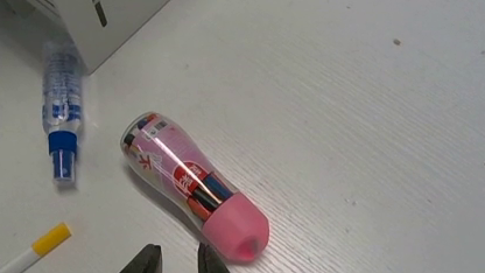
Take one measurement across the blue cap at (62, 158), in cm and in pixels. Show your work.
Real size ≈ 4.2 cm
Endpoints: (62, 131), (62, 182)
Size in pixels = 182 - 131 = 51 px
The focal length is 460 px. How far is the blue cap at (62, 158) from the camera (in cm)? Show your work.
Distance = focal length × real size / size in pixels = 460 × 4.2 / 51 = 37.9 cm
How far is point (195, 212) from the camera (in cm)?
33.2
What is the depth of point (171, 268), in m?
0.353
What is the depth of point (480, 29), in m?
0.399
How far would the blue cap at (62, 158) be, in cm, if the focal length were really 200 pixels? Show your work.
Distance = focal length × real size / size in pixels = 200 × 4.2 / 51 = 16.5 cm
